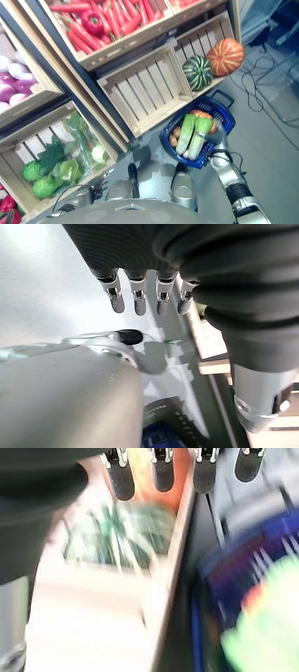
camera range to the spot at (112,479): 16.1 centimetres
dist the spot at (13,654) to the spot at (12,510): 3.9 centimetres
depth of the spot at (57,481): 6.1 centimetres
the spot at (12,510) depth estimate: 5.5 centimetres
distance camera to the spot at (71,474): 6.4 centimetres
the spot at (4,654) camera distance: 7.3 centimetres
